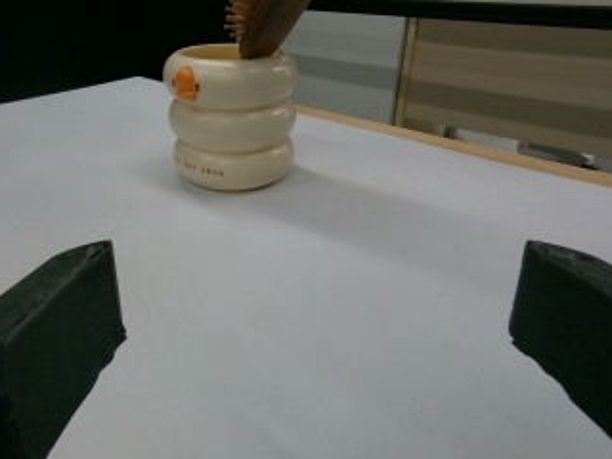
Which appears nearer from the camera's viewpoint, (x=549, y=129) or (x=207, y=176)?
(x=207, y=176)

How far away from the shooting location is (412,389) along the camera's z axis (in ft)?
0.590

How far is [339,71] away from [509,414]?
1.532 m

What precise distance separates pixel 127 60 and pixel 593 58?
1.463 metres

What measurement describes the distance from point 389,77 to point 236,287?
1399 mm

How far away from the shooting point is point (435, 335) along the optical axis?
207mm

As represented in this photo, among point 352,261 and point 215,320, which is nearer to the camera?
point 215,320

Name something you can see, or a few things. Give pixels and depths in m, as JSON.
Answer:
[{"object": "cup", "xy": [230, 117], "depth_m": 0.296}]

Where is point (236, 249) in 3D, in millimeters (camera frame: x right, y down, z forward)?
(-45, 13, 261)

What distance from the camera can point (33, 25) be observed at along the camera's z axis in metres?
1.209

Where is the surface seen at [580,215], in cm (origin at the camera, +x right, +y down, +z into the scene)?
(20.1, -1.1, 31.8)

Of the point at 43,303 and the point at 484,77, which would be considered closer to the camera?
the point at 43,303

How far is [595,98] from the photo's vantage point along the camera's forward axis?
1.203m

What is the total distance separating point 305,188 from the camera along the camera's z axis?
0.340 m

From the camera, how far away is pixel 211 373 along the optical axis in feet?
0.591

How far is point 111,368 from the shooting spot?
178 millimetres

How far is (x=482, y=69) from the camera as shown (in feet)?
4.351

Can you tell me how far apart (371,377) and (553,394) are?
0.247ft
